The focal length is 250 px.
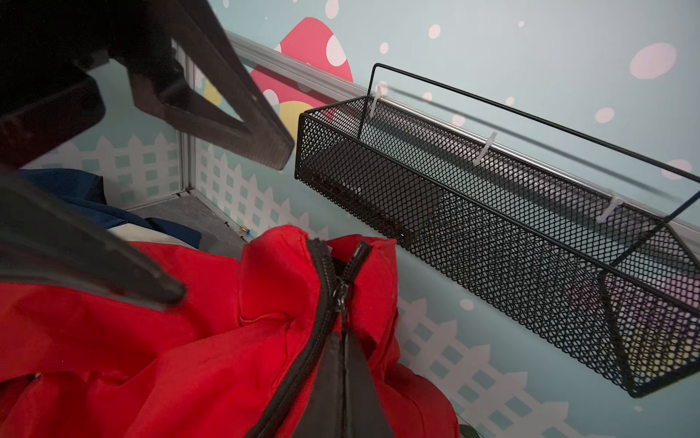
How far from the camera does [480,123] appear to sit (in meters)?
0.349

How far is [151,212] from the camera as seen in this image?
0.643m

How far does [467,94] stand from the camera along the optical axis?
0.300 metres

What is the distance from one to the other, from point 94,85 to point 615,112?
0.453 metres

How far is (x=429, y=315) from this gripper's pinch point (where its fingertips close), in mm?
437

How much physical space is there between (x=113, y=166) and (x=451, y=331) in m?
0.854

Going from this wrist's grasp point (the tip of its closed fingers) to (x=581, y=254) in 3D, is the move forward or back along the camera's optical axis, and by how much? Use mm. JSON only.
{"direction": "forward", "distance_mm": 76}

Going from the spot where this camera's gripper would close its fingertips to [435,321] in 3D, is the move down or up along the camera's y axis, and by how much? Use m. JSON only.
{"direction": "down", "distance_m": 0.146}

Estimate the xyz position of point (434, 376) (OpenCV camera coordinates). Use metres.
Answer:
(0.186, 0.318, 0.507)

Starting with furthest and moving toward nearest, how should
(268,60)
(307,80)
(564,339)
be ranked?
1. (268,60)
2. (307,80)
3. (564,339)

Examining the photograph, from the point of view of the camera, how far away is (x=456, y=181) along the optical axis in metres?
0.361

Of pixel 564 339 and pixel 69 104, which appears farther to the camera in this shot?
pixel 564 339

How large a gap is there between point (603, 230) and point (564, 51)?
0.200m

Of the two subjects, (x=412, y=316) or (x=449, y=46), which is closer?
(x=449, y=46)

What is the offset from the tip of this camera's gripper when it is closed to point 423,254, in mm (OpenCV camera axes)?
(83, -9, 164)

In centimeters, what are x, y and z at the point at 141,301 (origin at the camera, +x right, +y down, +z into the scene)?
(-6.2, 2.5, 7.5)

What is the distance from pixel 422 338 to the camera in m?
0.499

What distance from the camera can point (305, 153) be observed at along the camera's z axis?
0.295 metres

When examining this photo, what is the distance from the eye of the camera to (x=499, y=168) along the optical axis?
1.051 feet

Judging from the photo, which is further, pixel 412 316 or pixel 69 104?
pixel 412 316

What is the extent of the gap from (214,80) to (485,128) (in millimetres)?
361

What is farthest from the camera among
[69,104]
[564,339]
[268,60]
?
[268,60]

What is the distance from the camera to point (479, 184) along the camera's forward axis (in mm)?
347

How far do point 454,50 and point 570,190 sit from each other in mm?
225

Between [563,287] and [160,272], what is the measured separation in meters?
0.263

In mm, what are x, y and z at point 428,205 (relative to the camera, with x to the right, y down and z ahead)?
(81, -6, 234)

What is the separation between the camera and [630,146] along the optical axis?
11.02 inches
